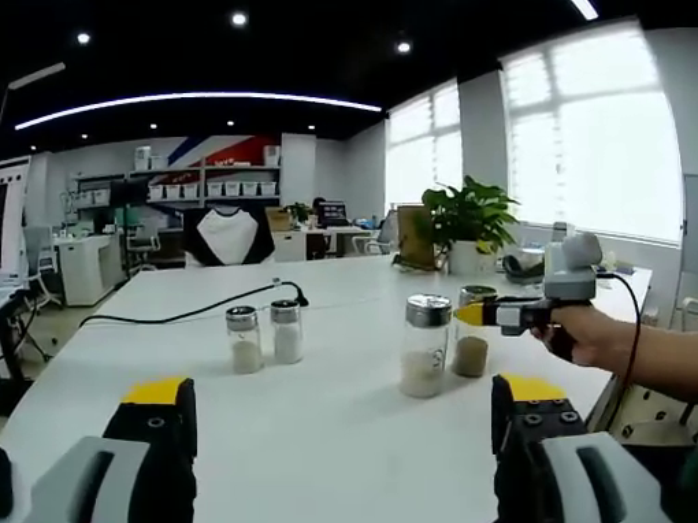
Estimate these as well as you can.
How far would I have to move to get from pixel (389,400) to pixel (125,106) in a straight line? (in metres) Roughly is fine. Leave out the unit.
5.5
Does pixel (125,106) lie beyond 8m of the camera? Reply YES or NO.
NO
Is pixel (379,258) more in the foreground than pixel (481,208)? Reply YES or NO.
NO
Need depth of pixel (307,449) from the camera. (in metres) Roughly is fine. Leave out the unit.
0.2
Pixel (152,130) is how far from the camera? (in metres) Roughly is fine. Leave out the unit.
4.0
